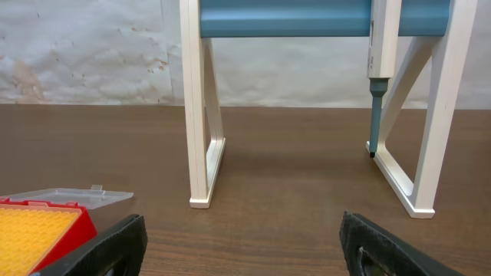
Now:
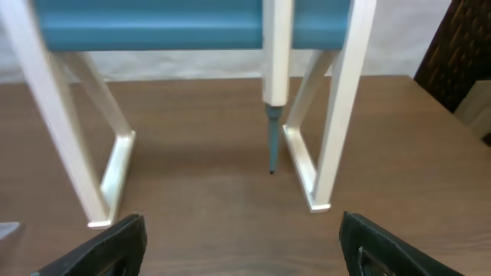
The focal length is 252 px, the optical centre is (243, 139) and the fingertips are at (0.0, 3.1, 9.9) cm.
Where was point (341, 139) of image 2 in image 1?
[445, 135]
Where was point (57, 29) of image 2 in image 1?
[211, 20]
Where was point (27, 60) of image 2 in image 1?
[186, 44]
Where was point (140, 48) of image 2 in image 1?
[270, 35]
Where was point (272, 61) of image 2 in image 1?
[382, 37]
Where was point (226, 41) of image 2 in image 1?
[339, 28]
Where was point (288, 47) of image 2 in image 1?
[398, 26]
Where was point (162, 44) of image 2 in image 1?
[288, 31]
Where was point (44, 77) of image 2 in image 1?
[195, 59]
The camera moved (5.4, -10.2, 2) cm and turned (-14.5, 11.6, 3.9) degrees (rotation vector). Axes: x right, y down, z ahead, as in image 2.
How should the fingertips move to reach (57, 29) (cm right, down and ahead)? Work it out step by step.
Same point in image 1: (211, 20)
Lens distortion: small
Without the rotation = (211, 20) rotated by (14.5, -11.6, -3.9) degrees = (133, -76)
Parallax in y = -76 − 29 = -105 px
Pixels from centre = -76 − 139 = -215 px
Depth = (focal length × move down − pixels from centre × move ahead) / parallax = (252 × (-10.2) − (-215) × 2) / (-105) = (-2570.4 − (-430)) / (-105) = -2140.4 / (-105) = 20.4 cm
Right of the camera ≈ -15.3 cm
Down from the camera ≈ -9.0 cm
From the fingertips = (right, down, depth) − fingertips = (-15.3, -9.0, 20.4) − (0.0, 3.1, 9.9) = (-15.3, -12.1, 10.5) cm
Would the fingertips close on that exact spot? no
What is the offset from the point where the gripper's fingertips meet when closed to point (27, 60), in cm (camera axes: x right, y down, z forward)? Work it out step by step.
Same point in image 1: (186, 44)
Lens distortion: small
Without the rotation = (186, 44) rotated by (14.5, -11.6, -3.9) degrees = (105, -43)
Parallax in y = -43 − 60 = -103 px
Pixels from centre = -43 − 139 = -182 px
Depth = (focal length × move down − pixels from centre × move ahead) / parallax = (252 × (-10.2) − (-182) × 2) / (-103) = (-2570.4 − (-364)) / (-103) = -2206.4 / (-103) = 21.4 cm
Right of the camera ≈ -18.5 cm
Down from the camera ≈ -6.8 cm
From the fingertips = (right, down, depth) − fingertips = (-18.5, -6.8, 21.4) − (0.0, 3.1, 9.9) = (-18.5, -9.9, 11.5) cm
Would the fingertips close on that exact spot? no
